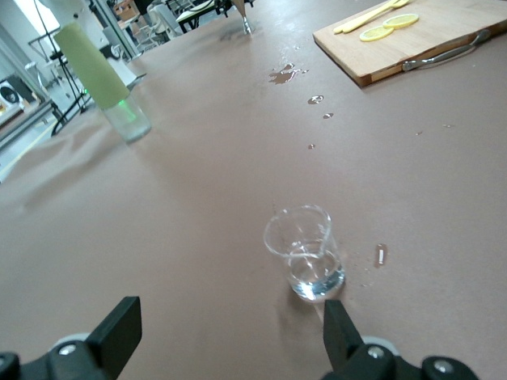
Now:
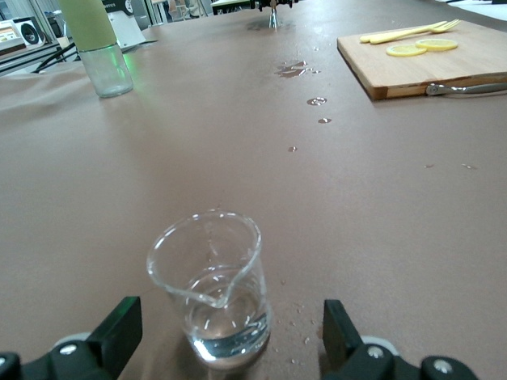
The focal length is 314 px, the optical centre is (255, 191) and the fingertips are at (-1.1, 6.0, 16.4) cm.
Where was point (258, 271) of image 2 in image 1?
[331, 237]
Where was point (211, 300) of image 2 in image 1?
[312, 255]
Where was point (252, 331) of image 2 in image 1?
[334, 274]
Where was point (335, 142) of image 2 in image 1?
[343, 132]
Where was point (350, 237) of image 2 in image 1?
[376, 200]
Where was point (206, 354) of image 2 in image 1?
[311, 294]
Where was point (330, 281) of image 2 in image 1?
[371, 233]
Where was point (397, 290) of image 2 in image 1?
[418, 226]
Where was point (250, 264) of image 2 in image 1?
[327, 233]
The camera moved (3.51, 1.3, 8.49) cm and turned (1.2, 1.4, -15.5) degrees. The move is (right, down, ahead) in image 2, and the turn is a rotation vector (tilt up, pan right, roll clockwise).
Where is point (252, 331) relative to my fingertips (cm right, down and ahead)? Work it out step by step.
In image 1: (334, 274)
Lens distortion: small
With the camera's turn undone = (334, 274) rotated by (-1.2, -1.4, 15.5) degrees = (301, 298)
Shift in x = 301 - 252 = 49 px
Pixels from centre = 301 - 255 = 46 px
Depth = (focal length · move right - pixels from centre · move ahead) / shift = (314 · 3.51 - 46 · 8.49) / 49 = (1102.14 - 390.54) / 49 = 711.6 / 49 = 14.5 cm
Right of the camera = (x - centre x) · depth / focal length = (252 - 255) · 14.5 / 314 = -0.1 cm
Down from the camera = (y - centre y) · depth / focal length = (331 - 191) · 14.5 / 314 = 6.5 cm
From the fingertips = (right, down, depth) - fingertips = (-0.1, 6.5, 14.5) - (-1.1, 6.0, 16.4) = (1.0, 0.5, -1.9) cm
Would the fingertips close on that exact spot? yes
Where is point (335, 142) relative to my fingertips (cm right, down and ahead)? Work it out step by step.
In image 1: (343, 132)
Lens distortion: small
With the camera's turn undone = (343, 132) rotated by (-1.2, -1.4, 15.5) degrees = (346, 163)
Shift in y = 163 - 142 = 21 px
Pixels from centre = 163 - 191 = -28 px
Depth = (focal length · move down - pixels from centre · move ahead) / shift = (314 · 1.3 - (-28) · 8.49) / 21 = (408.2 - (-237.72)) / 21 = 645.92 / 21 = 30.8 cm
Right of the camera = (x - centre x) · depth / focal length = (335 - 255) · 30.8 / 314 = 7.8 cm
Down from the camera = (y - centre y) · depth / focal length = (142 - 191) · 30.8 / 314 = -4.8 cm
From the fingertips = (right, down, depth) - fingertips = (7.8, -4.8, 30.8) - (-1.1, 6.0, 16.4) = (8.9, -10.8, 14.4) cm
Would the fingertips close on that exact spot? no
